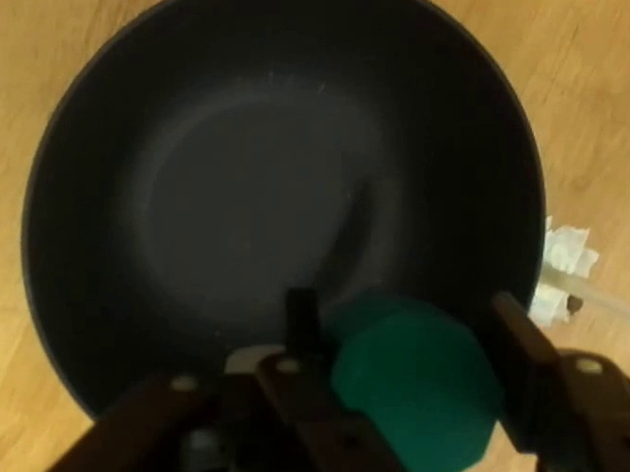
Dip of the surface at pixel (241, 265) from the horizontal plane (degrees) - 2 degrees
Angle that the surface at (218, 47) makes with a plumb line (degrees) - 24 degrees
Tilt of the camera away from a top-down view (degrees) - 19 degrees
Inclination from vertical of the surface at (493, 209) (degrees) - 15 degrees
